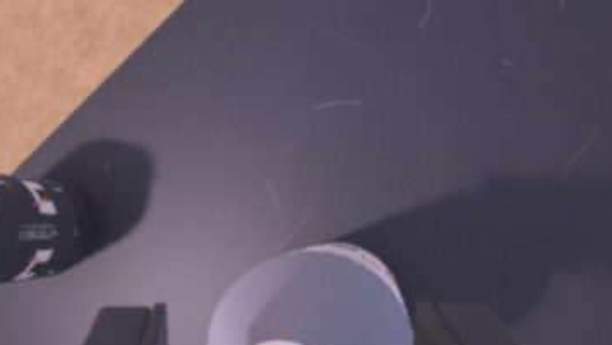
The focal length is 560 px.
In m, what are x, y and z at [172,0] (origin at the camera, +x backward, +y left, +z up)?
(-0.904, 0.224, 0.285)

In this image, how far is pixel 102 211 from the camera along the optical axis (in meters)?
0.336

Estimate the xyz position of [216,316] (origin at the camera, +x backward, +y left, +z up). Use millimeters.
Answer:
(-177, 29, -46)

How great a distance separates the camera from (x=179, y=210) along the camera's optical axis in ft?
1.083

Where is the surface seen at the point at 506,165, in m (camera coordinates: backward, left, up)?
(-0.311, -0.103, 0.004)

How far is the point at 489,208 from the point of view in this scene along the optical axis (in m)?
0.310

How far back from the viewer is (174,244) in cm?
32.8

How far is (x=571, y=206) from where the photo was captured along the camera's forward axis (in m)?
0.306

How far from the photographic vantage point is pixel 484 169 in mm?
312

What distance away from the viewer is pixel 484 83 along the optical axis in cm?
31.7

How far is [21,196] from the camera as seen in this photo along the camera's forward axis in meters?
0.275

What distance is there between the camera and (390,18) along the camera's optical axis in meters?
0.326
